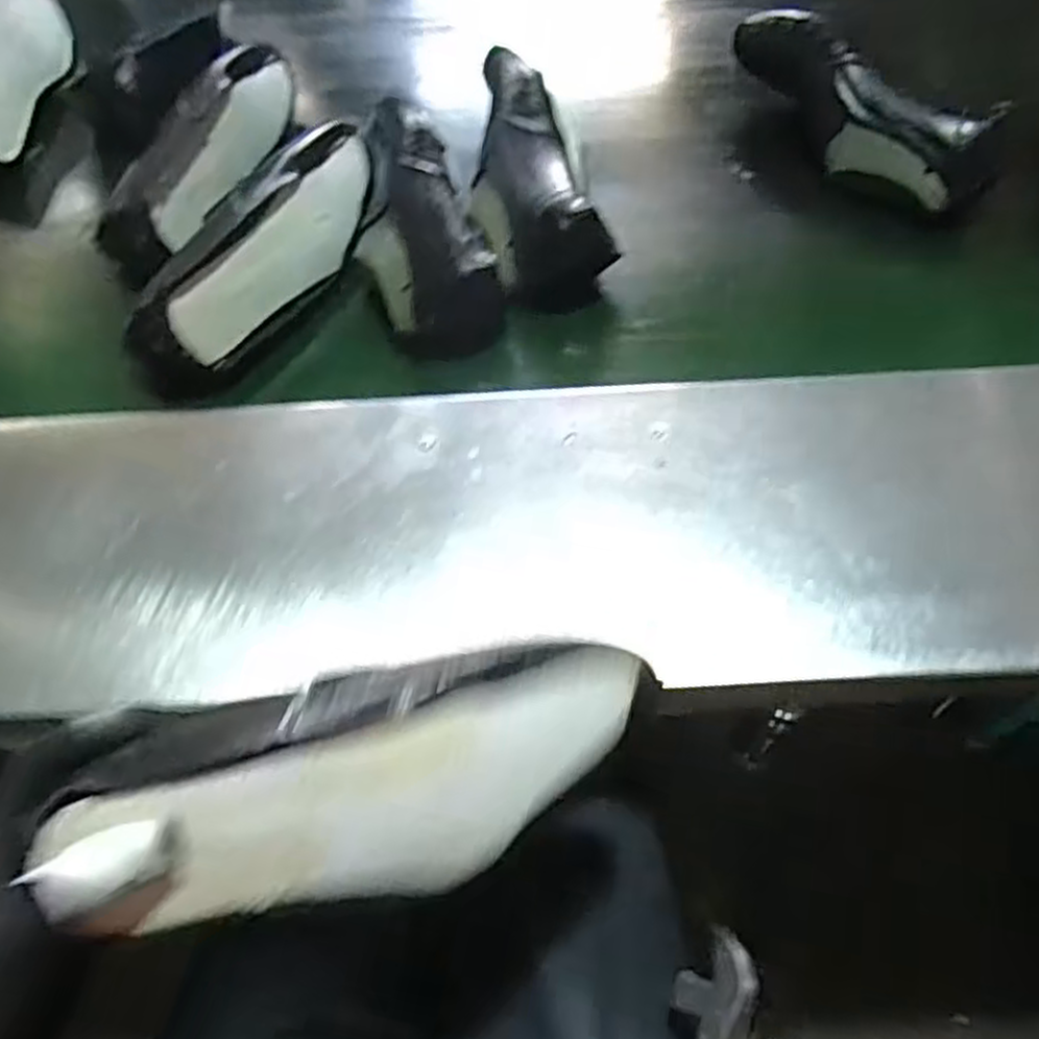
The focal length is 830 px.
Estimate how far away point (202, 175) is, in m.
0.72
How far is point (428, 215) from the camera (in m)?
0.64
